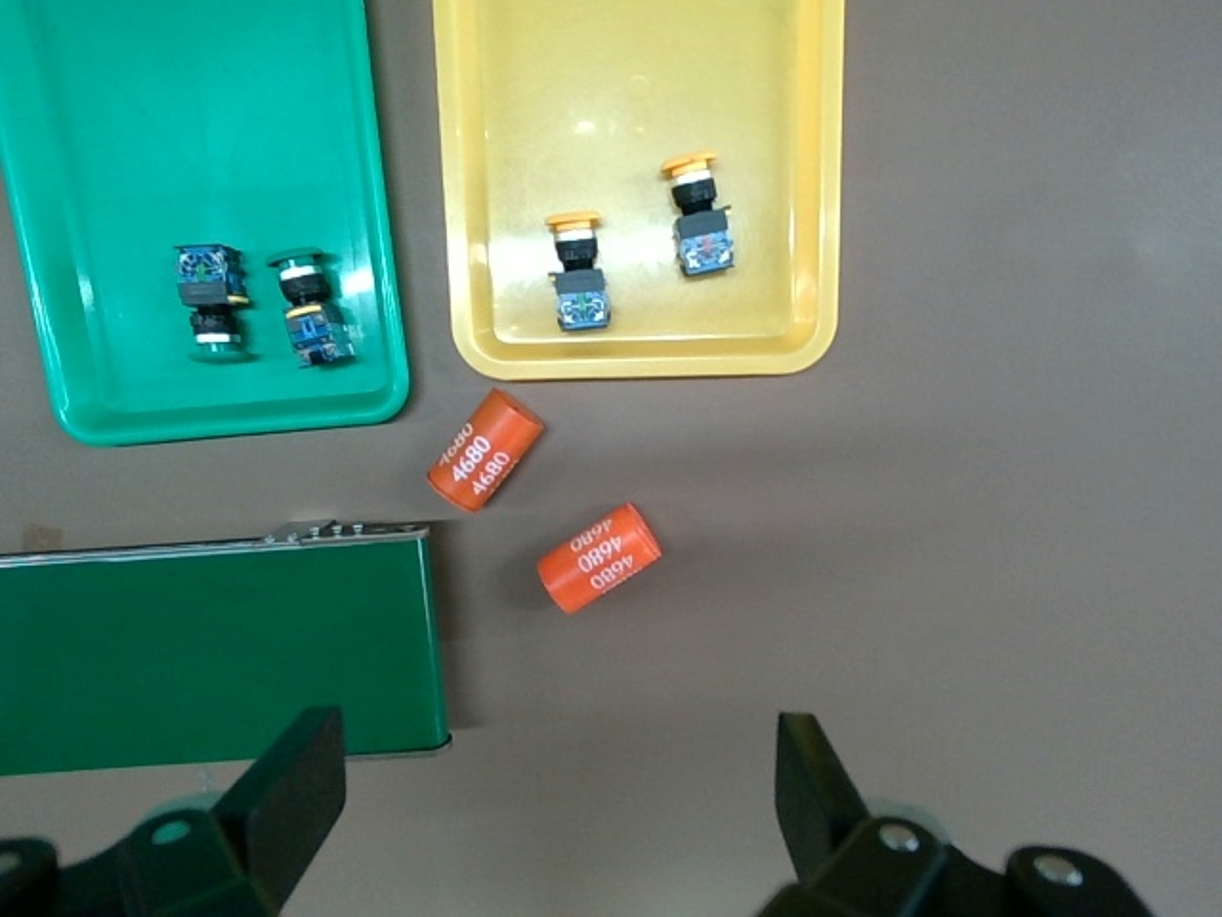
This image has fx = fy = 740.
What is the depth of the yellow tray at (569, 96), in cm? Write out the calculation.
Actual size ≈ 26.7 cm
Edges: (445, 190), (839, 190)
Size in pixels = 839 - 445 = 394 px
Depth = focal length * actual size / size in pixels = 740 * 26.7 / 394 = 50.1 cm
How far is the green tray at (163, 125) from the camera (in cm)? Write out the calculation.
Actual size ≈ 25.0 cm
Edges: (15, 226), (384, 195)
Size in pixels = sqrt((384 - 15)^2 + (226 - 195)^2) = 370 px
Depth = focal length * actual size / size in pixels = 740 * 25.0 / 370 = 50.0 cm
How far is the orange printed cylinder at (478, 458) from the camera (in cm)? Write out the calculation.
Actual size ≈ 8.5 cm
Edges: (447, 500), (521, 405)
Size in pixels = sqrt((521 - 447)^2 + (500 - 405)^2) = 120 px
Depth = focal length * actual size / size in pixels = 740 * 8.5 / 120 = 52.4 cm
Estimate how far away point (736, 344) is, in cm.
52.9
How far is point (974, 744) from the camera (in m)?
0.583
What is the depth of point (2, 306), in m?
0.524
